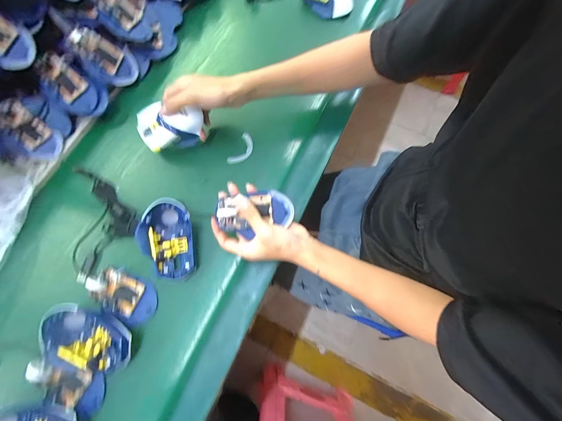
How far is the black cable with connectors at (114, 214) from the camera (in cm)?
40.0
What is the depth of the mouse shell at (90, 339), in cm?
33.1
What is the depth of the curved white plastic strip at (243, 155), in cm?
44.3
